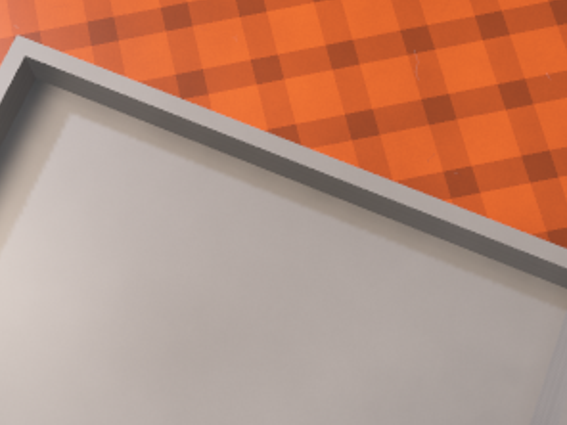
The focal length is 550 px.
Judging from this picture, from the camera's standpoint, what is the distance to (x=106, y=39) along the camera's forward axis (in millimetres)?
187

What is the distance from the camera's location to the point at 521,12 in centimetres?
21.3

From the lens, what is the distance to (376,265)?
6.79 inches

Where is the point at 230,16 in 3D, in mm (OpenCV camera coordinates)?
(-19, -64, 197)

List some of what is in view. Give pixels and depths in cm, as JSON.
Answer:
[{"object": "tray", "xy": [200, 358], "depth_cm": 15.4}]

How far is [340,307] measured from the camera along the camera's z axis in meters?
0.166

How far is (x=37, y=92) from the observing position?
173mm

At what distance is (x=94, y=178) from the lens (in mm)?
167

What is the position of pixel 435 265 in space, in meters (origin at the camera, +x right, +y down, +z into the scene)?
(0.044, 0.017, 0.176)

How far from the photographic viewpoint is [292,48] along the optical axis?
0.196 metres

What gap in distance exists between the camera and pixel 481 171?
0.192m
